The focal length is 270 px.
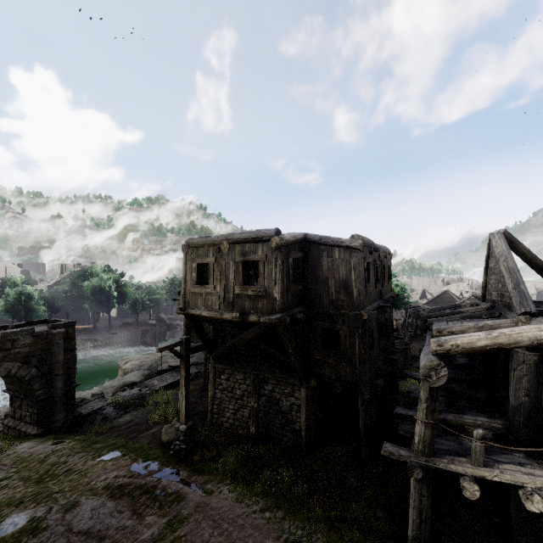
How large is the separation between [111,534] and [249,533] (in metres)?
3.80

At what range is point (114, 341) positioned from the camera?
48.0 metres

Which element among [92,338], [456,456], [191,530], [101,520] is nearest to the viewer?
[456,456]

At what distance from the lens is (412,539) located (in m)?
6.27

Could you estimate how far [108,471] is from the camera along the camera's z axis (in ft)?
33.2

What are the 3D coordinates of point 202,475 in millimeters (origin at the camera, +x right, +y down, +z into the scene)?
(-2439, 7199, 9578)

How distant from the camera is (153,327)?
2391 inches

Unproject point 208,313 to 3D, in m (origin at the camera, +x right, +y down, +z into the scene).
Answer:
(-2.51, 1.67, 10.77)

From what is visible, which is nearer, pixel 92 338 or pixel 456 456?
pixel 456 456

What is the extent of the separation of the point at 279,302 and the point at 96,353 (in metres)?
44.1

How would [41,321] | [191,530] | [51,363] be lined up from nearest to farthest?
[191,530] < [51,363] < [41,321]

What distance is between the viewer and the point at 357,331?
10.2 meters

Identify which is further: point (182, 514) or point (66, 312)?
point (66, 312)

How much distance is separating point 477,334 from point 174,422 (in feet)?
42.2

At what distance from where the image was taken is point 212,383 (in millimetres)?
13305

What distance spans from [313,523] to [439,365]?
19.0 feet

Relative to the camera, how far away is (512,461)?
20.1 feet

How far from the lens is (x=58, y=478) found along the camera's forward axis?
1002 centimetres

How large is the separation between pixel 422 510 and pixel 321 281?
710cm

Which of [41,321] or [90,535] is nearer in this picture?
[90,535]

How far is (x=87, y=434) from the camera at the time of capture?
46.4ft

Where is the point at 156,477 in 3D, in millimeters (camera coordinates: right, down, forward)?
(-4029, 7211, 9516)

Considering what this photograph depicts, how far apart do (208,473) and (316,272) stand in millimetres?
8386
